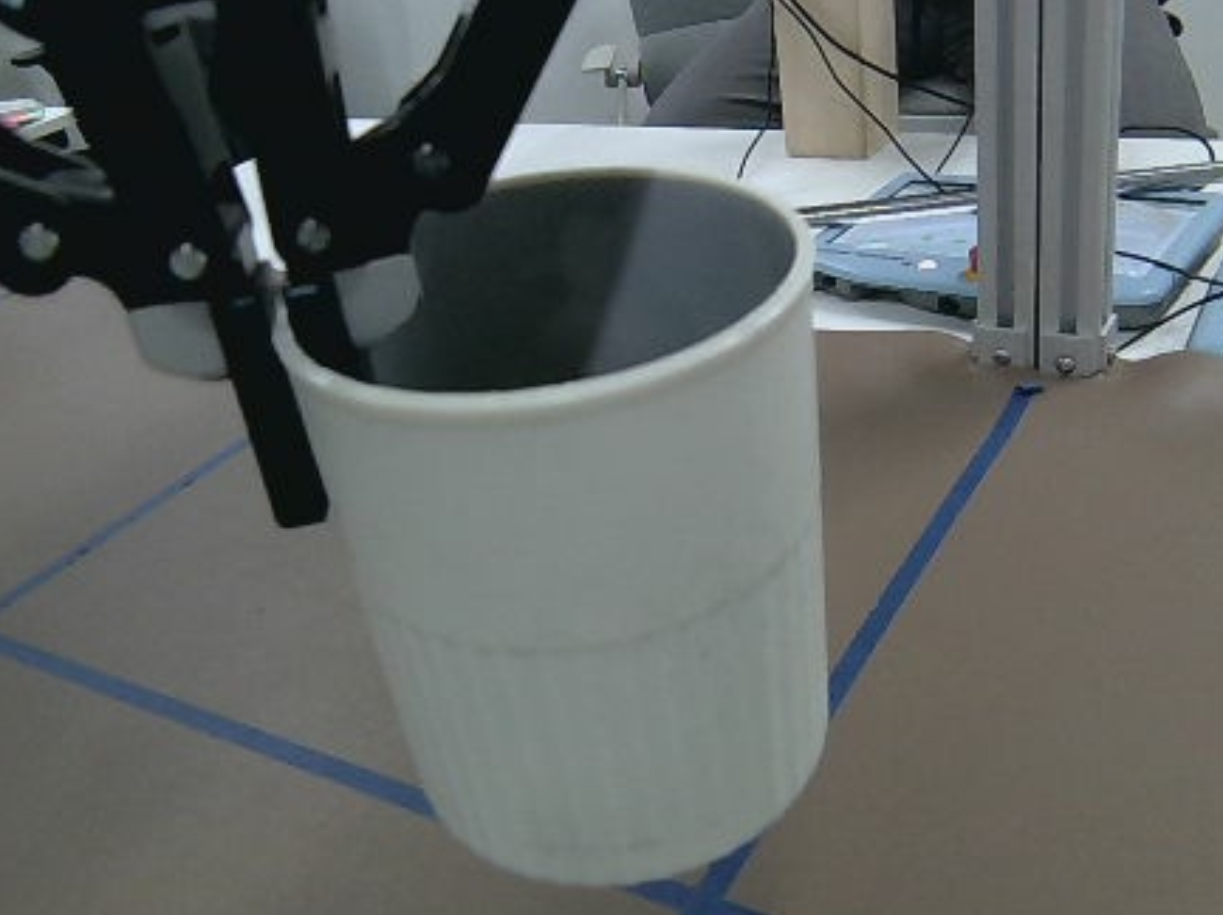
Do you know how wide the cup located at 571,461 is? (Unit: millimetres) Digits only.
81

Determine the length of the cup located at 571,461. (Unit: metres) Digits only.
0.133

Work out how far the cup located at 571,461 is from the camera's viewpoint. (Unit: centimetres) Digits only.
19.2

